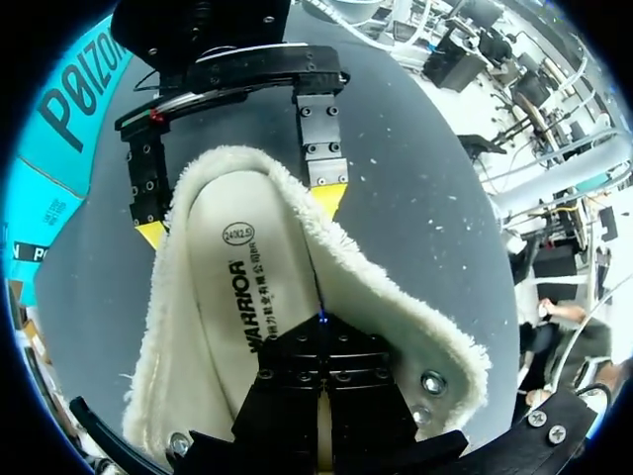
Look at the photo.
Which has the larger depth value, the cream printed insole at 237,297 or the spot at pixel 352,176? Format: JSON
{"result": "spot at pixel 352,176"}
Tell me how much more distant the spot at pixel 378,135 is than the spot at pixel 323,96. Report lengths in centimetres. Format: JSON
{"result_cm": 7.3}
Between the spot at pixel 243,145 and the cream printed insole at 237,297, what's the distance in centimetres? Format: JSON
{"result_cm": 11.1}
Tell me the distance from the camera to the spot at pixel 234,108. Report lengths in centimetres. Format: JSON
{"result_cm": 14.4}
I'd like the distance from the camera to the spot at pixel 470,314. Report lengths in centimetres. Format: JSON
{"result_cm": 15.6}
